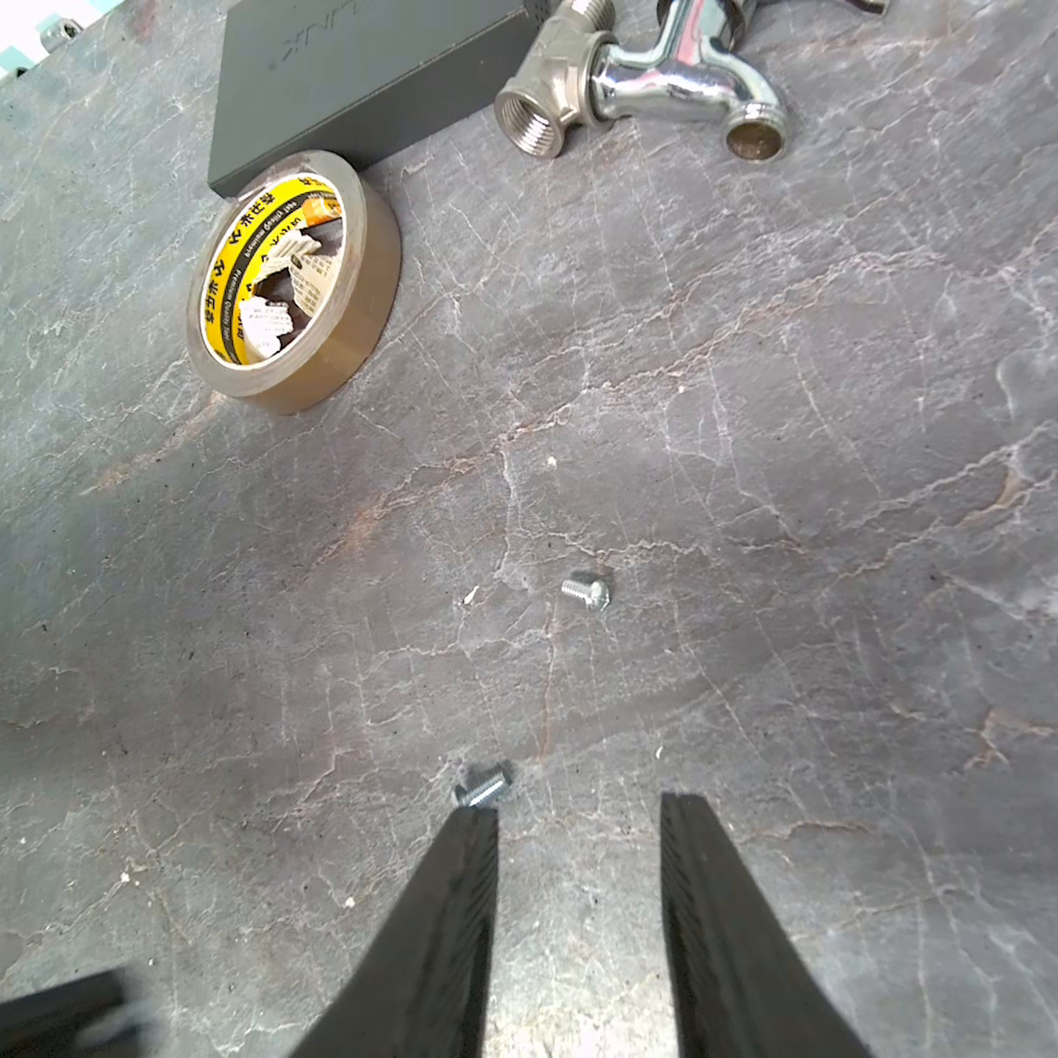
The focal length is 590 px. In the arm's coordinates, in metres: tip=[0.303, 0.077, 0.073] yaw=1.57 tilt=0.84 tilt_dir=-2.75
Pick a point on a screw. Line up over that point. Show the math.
Screw: pixel (582, 585)
Spot straight below the gripper: (682, 795)
Gap right in the image ≈ -0.025 m
Gap up in the image ≈ 0.052 m
Image right, in the arm's axes = (cos(yaw), sin(yaw)) = (cos(1.57), sin(1.57)) = (0.001, 1.000)
Image up, in the arm's axes = (-sin(yaw), cos(yaw)) = (-1.000, 0.001)
Move = gap right × image right + gap up × image up = -0.025 × (0.001, 1.000) + 0.052 × (-1.000, 0.001) = (-0.052, -0.025) m
Goal = tip + move = (0.303, 0.077) + (-0.052, -0.025) = (0.251, 0.052) m
Length of the move = √((-0.052)² + (-0.025)²) = 0.058 m
Already lined up (within 0.02 m)? 0.058 ≥ 0.02, so no
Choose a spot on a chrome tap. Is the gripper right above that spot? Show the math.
Chrome tap: pixel (582, 82)
Spot straight below the gripper: (682, 795)
Gap right in the image ≈ -0.018 m
Gap up in the image ≈ 0.204 m
Image right, in the arm's axes = (cos(yaw), sin(yaw)) = (cos(1.57), sin(1.57)) = (0.001, 1.000)
Image up, in the arm's axes = (-sin(yaw), cos(yaw)) = (-1.000, 0.001)
Move = gap right × image right + gap up × image up = -0.018 × (0.001, 1.000) + 0.204 × (-1.000, 0.001) = (-0.204, -0.018) m
Goal = tip + move = (0.303, 0.077) + (-0.204, -0.018) = (0.099, 0.059) m
Length of the move = √((-0.204)² + (-0.018)²) = 0.205 m
Lined up (within 0.02 m)? 0.205 ≥ 0.02, so no
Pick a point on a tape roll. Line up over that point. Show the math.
Tape roll: pixel (311, 189)
Spot straight below the gripper: (682, 795)
Gap right in the image ≈ -0.147 m
Gap up in the image ≈ 0.217 m
Image right, in the arm's axes = (cos(yaw), sin(yaw)) = (cos(1.57), sin(1.57)) = (0.001, 1.000)
Image up, in the arm's axes = (-sin(yaw), cos(yaw)) = (-1.000, 0.001)
Move = gap right × image right + gap up × image up = -0.147 × (0.001, 1.000) + 0.217 × (-1.000, 0.001) = (-0.217, -0.147) m
Goal = tip + move = (0.303, 0.077) + (-0.217, -0.147) = (0.086, -0.070) m
Length of the move = √((-0.217)² + (-0.147)²) = 0.262 m
Already lined up (within 0.02 m)? 0.262 ≥ 0.02, so no
